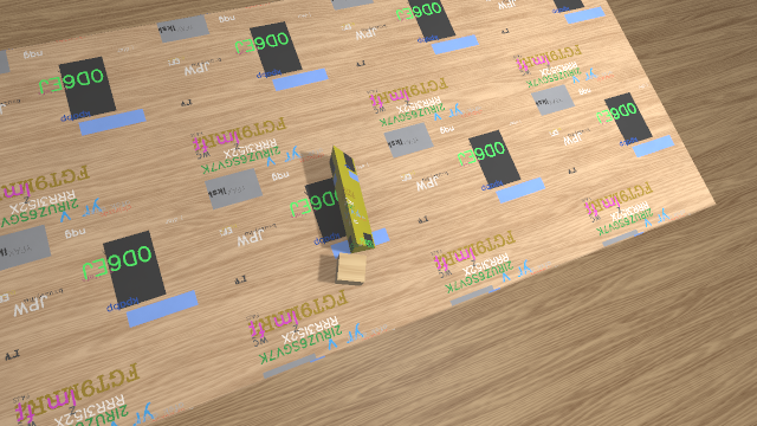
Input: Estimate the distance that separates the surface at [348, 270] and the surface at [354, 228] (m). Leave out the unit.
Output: 0.053
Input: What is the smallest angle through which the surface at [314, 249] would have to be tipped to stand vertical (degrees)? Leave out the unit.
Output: 90
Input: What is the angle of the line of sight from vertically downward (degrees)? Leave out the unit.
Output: 19
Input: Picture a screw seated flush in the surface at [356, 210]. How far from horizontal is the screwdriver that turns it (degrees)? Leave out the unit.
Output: 30
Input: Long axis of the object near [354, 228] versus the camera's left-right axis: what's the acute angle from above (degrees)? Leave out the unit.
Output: 76
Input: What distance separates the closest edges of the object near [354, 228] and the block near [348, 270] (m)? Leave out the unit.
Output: 0.007
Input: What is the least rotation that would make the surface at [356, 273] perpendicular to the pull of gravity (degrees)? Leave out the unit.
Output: 0
